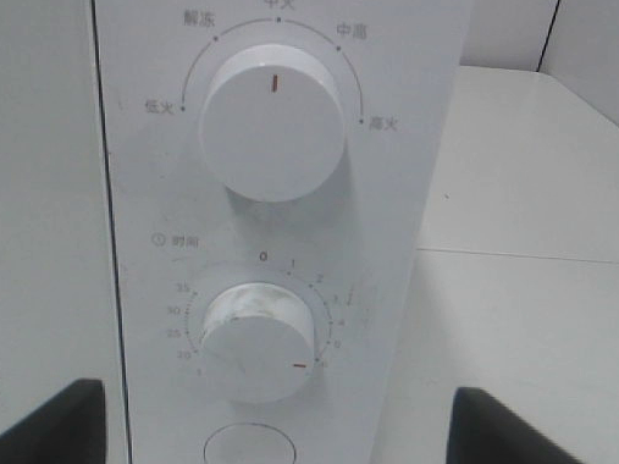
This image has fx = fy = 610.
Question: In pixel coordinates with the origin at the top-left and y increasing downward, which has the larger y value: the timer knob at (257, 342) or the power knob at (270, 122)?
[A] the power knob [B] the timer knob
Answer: [B]

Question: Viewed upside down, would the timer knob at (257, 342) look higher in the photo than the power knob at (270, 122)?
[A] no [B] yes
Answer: [B]

